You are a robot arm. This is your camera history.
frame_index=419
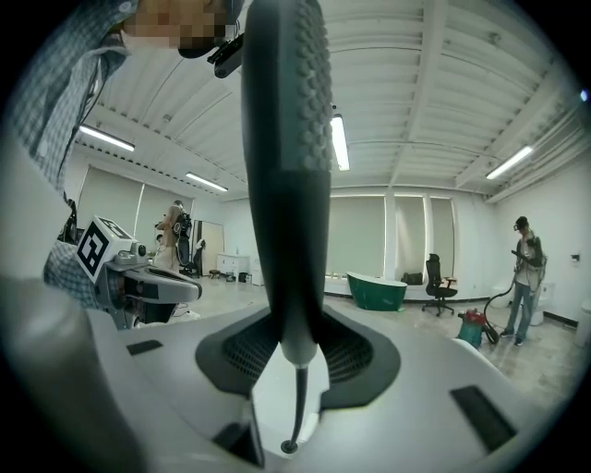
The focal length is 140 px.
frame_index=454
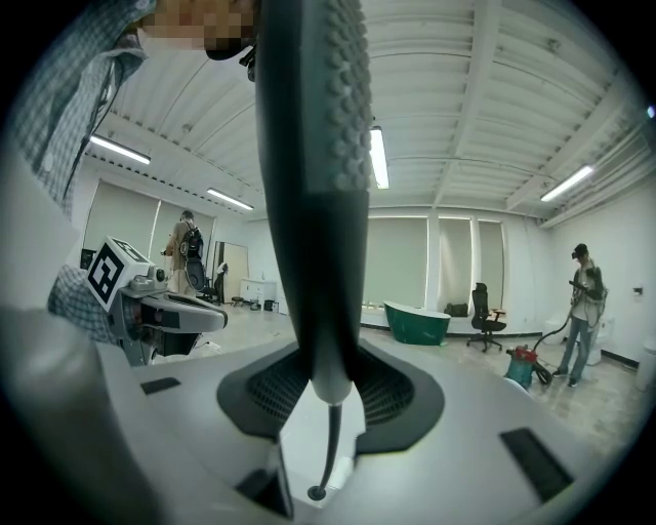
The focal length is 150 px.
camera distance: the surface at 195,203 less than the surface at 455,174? No
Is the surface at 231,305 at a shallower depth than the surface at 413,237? No
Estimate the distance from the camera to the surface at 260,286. Maybe 4.51 metres.
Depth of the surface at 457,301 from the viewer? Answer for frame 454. It's about 3.10 metres away.
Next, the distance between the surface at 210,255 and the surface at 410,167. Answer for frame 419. It comes to 6.94 metres.
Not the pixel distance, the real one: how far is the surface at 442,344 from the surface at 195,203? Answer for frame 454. About 7.83 metres, straight-line.
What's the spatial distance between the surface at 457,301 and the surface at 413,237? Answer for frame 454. About 1.99 metres, straight-line.
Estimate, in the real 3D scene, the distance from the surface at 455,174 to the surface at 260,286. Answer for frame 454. ~5.69 metres
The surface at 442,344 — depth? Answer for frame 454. Approximately 2.57 metres.
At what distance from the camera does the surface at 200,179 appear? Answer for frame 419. Roughly 3.15 metres.
